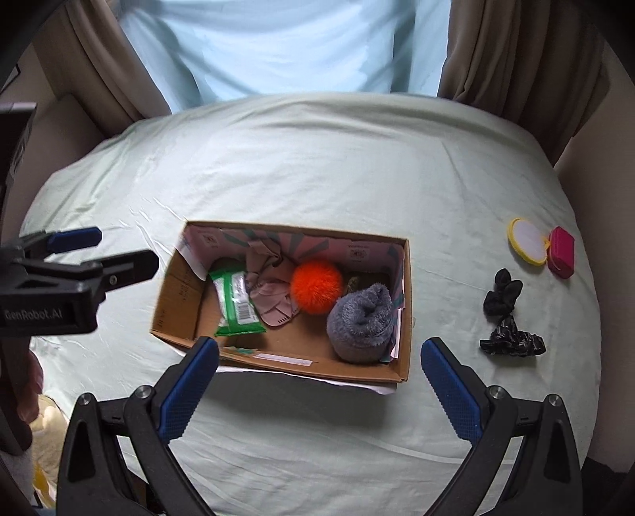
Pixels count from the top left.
What distance separates the spot at pixel 504,339 from the camera? Answer in mm. Return JSON. -> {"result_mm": 252}
Tell me the distance from the viewpoint to the spot at pixel 504,251. Answer in mm. Return JSON. -> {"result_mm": 332}
please estimate depth for the spot at pixel 206,130
Answer in mm. Return JSON. -> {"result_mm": 548}
Range to the spot at pixel 346,160? Answer in mm. Return JSON. -> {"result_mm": 438}
What's the distance to the spot at pixel 495,197 from the camera position? Answer in mm. Return JSON. -> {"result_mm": 374}
i need the depth for the spot at pixel 381,126
Answer in mm. Return JSON. -> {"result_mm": 470}
Depth to the spot at pixel 360,453, please. Answer in mm. Return JSON. -> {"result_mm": 243}
